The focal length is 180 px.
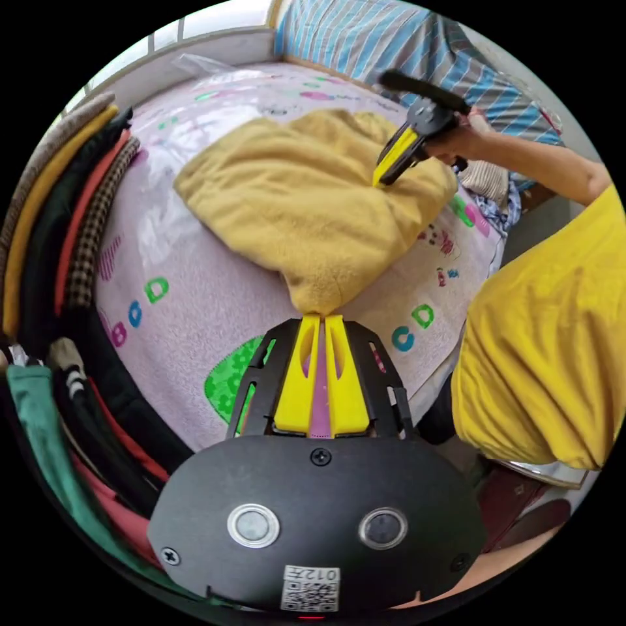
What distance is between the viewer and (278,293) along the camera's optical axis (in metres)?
0.294

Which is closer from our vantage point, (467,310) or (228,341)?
(228,341)

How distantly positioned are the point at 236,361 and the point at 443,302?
445mm

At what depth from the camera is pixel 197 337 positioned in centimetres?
25.2

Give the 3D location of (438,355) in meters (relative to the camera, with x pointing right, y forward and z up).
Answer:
(0.263, 0.340, -0.077)

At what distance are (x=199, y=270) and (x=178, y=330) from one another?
0.360 feet

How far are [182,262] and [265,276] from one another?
0.162 meters

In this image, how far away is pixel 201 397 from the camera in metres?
0.233

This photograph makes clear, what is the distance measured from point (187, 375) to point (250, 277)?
0.619ft

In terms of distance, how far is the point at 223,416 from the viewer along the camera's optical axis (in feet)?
0.768

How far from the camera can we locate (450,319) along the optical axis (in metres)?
0.365

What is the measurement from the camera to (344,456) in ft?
0.155

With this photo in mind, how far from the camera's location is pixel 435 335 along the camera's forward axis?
0.346m

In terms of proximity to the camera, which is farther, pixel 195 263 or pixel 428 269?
pixel 428 269

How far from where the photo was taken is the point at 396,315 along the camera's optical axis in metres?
0.331

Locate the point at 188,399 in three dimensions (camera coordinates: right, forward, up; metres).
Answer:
(-0.202, 0.229, -0.125)

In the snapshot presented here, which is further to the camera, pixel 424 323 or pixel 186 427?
pixel 424 323

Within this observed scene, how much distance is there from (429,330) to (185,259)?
0.500 meters

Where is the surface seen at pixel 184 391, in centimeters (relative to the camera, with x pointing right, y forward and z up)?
(-20.8, 22.9, -11.3)

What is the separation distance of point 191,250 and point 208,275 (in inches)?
2.75

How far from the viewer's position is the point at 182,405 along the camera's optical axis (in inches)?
8.90
